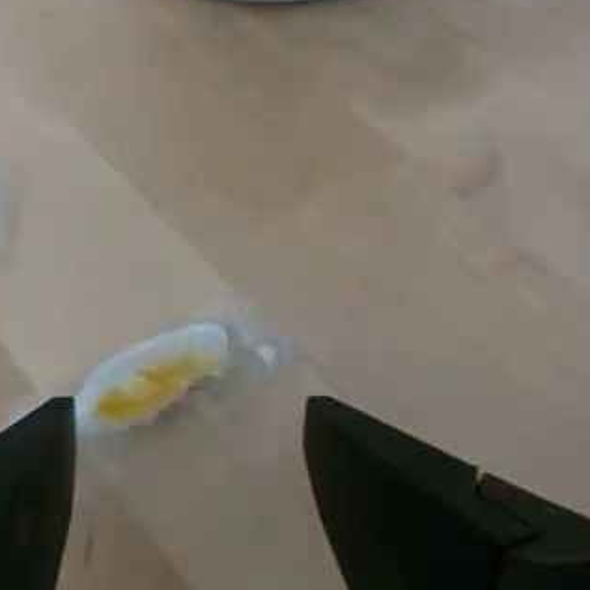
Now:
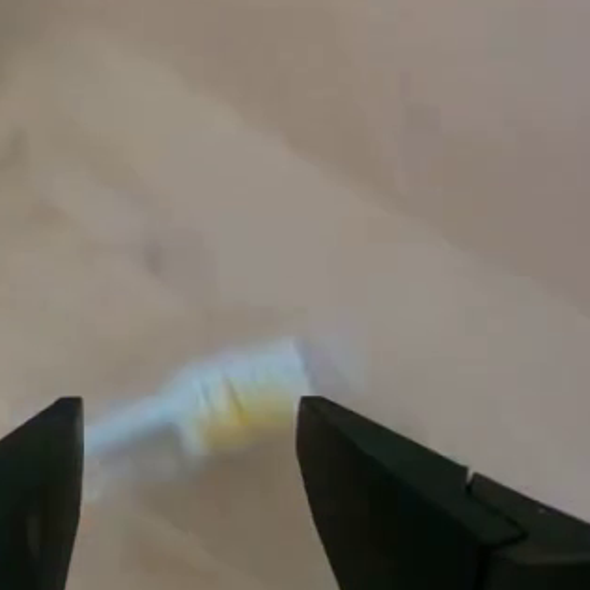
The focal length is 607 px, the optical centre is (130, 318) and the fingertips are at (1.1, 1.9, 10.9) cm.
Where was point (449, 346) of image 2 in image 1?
out of view
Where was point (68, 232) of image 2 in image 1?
[552, 299]
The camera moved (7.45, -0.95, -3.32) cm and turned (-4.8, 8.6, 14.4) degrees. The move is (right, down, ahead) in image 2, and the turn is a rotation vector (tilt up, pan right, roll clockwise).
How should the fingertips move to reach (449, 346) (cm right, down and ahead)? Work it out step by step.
Same point in image 1: out of view, so can't triangulate
Depth by eye ≈ 14.1 cm
Right of the camera = (x - centre x) * depth / focal length = (449 - 130) * 14.1 / 607 = 7.4 cm
Down from the camera = (y - centre y) * depth / focal length = (346 - 318) * 14.1 / 607 = 0.7 cm
From the fingertips = (right, down, depth) - fingertips = (7.4, 0.7, 14.1) - (1.1, 1.9, 10.9) = (6.3, -1.2, 3.2) cm
Is that point where the fingertips would close? no
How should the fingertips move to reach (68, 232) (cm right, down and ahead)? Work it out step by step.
Same point in image 1: (552, 299)
Lens distortion: small
With the camera's turn undone = (552, 299) rotated by (4.8, -8.6, -14.4) degrees = (412, 166)
Parallax in x = 412 - 68 = 344 px
Pixels from centre = 412 - 130 = 282 px
Depth = (focal length * move right - pixels from centre * move ahead) / parallax = (607 * 7.45 - 282 * (-3.32)) / 344 = (4522.15 - (-936.24)) / 344 = 5458.39 / 344 = 15.9 cm
Right of the camera = (x - centre x) * depth / focal length = (68 - 130) * 15.9 / 607 = -1.6 cm
Down from the camera = (y - centre y) * depth / focal length = (232 - 318) * 15.9 / 607 = -2.3 cm
From the fingertips = (right, down, depth) - fingertips = (-1.6, -2.3, 15.9) - (1.1, 1.9, 10.9) = (-2.7, -4.2, 5.0) cm
Is that point where the fingertips would close? no
